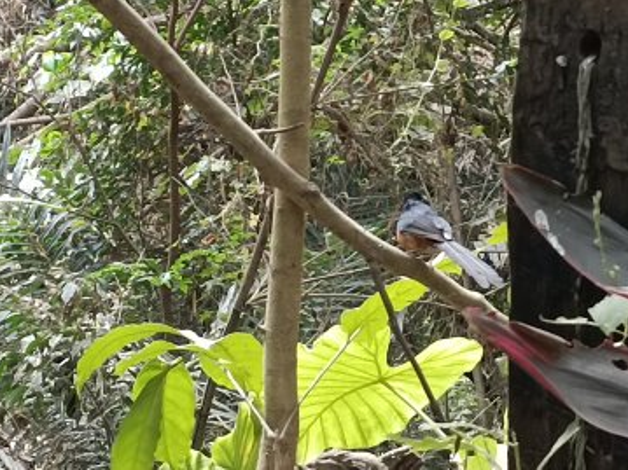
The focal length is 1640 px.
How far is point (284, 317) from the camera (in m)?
2.08
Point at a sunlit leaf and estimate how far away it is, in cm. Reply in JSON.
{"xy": [368, 388], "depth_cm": 233.7}
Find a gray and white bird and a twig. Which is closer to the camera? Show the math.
Gray and white bird: pixel (441, 238), depth ≈ 303.6 cm
Twig: pixel (235, 317), depth ≈ 259.2 cm
Comparison: 259.2 < 303.6
Closer: twig
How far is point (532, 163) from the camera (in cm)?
176.6
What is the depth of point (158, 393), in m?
2.15
